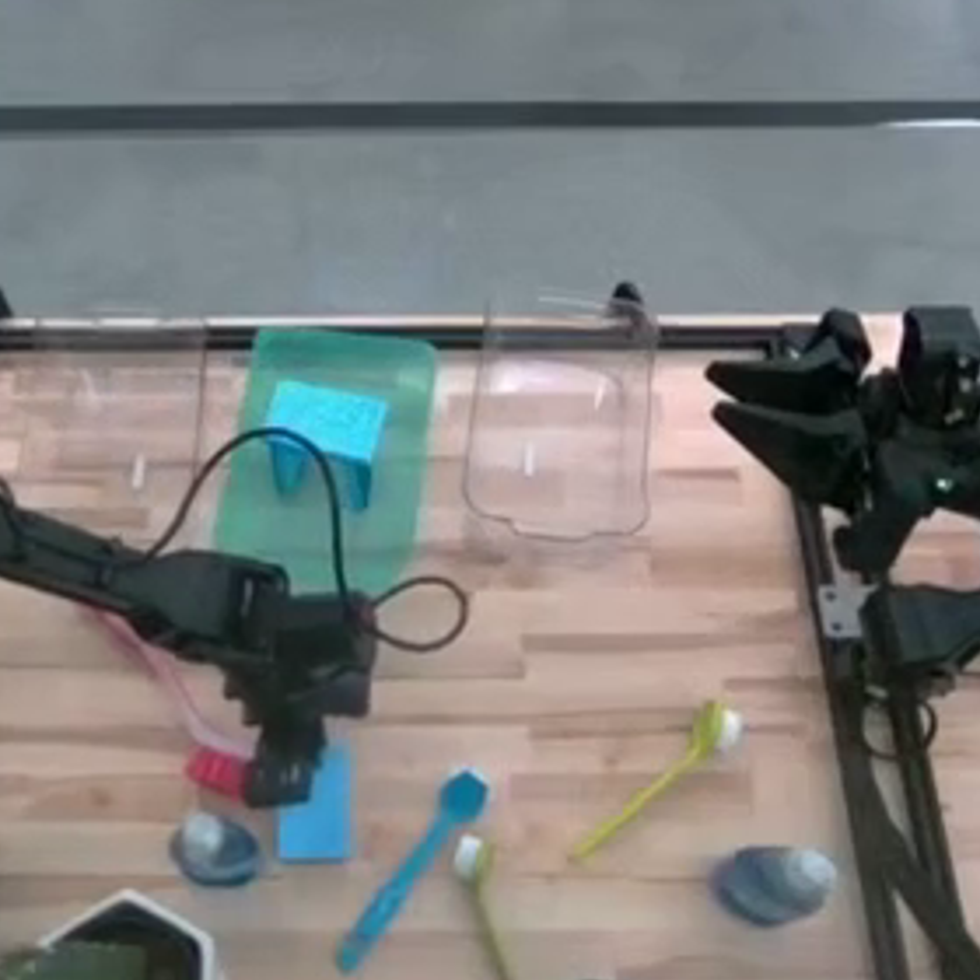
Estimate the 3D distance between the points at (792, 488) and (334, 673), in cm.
40.9
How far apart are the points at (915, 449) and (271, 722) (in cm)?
52.5
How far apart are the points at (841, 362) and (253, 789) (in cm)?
52.9
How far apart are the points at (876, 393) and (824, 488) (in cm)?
7.9
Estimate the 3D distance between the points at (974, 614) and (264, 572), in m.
0.563
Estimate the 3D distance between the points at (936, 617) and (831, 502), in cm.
35.4
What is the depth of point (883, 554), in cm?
58.0
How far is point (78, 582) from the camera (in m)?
0.733
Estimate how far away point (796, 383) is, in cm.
65.9
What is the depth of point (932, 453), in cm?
61.8
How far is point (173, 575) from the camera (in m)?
0.784
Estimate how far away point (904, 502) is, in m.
0.558
